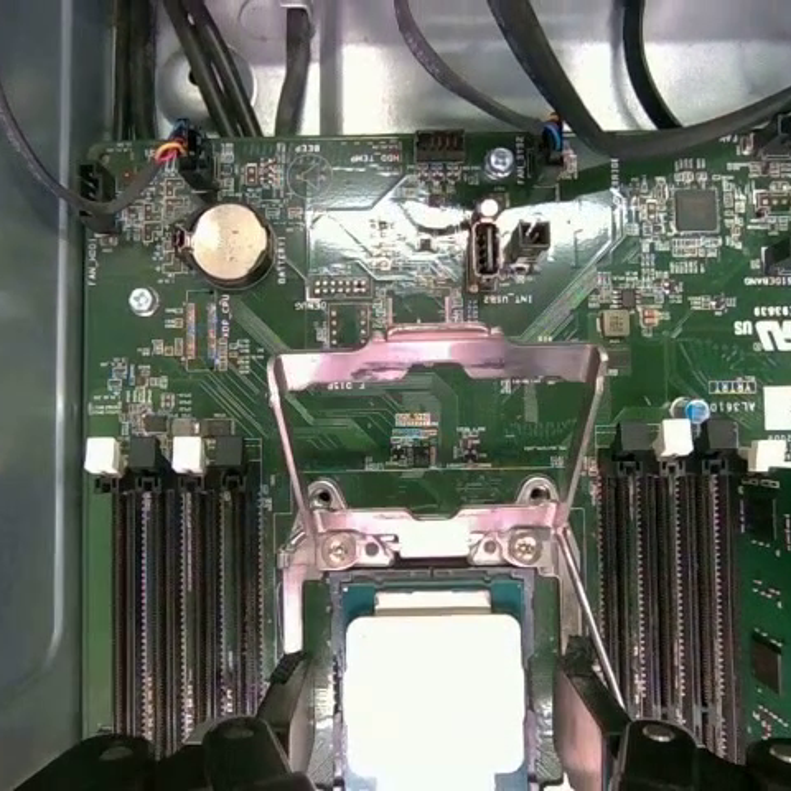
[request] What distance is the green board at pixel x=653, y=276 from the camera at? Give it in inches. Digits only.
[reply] 6.8
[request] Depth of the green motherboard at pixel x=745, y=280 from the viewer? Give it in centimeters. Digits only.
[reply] 17.2
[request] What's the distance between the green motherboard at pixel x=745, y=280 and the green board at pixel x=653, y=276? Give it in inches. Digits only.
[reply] 1.0
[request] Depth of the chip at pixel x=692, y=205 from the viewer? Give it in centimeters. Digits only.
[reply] 17.3
